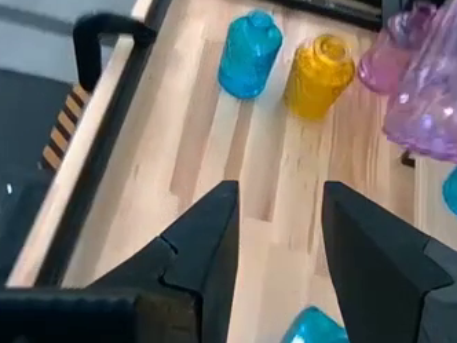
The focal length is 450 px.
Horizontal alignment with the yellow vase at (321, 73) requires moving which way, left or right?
right
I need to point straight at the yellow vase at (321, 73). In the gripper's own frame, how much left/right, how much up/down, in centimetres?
right: 7.1, down: 6.1
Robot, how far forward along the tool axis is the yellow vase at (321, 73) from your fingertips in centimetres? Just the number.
38.7
